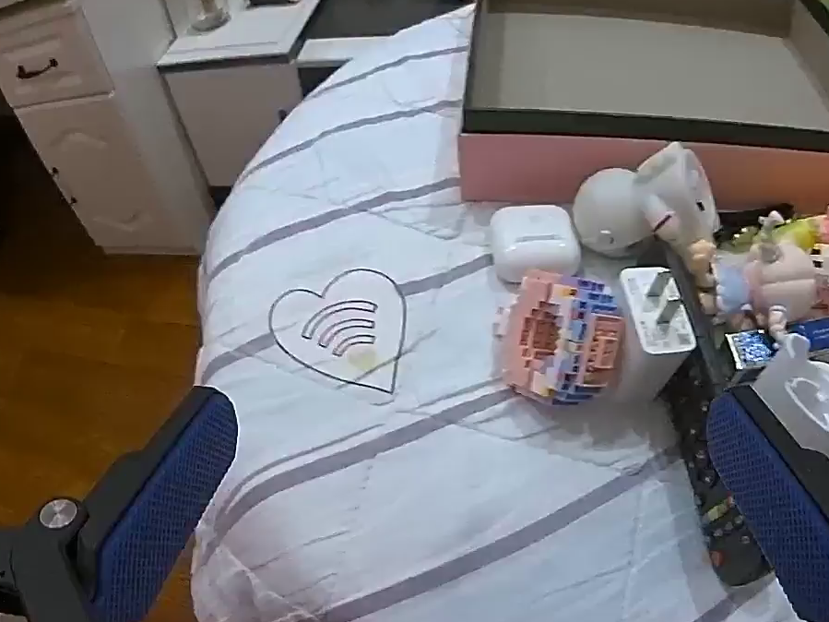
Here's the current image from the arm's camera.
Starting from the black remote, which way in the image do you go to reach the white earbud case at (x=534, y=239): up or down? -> up
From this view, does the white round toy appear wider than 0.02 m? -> yes
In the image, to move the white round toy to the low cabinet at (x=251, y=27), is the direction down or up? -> up
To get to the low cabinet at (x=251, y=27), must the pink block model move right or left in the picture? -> left
